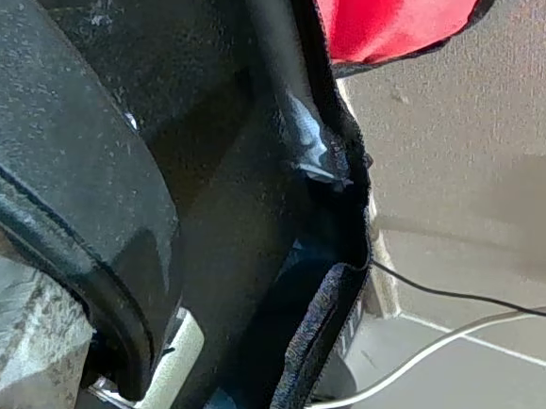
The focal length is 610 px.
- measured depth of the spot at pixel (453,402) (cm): 65.3
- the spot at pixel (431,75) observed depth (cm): 35.8
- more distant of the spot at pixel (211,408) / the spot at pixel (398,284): spot at pixel (398,284)
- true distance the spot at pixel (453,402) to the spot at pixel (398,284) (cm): 14.0
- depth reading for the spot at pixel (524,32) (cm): 29.6
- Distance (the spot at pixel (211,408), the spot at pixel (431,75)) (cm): 24.7
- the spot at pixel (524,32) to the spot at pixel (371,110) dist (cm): 13.6
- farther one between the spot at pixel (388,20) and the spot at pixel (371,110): spot at pixel (371,110)
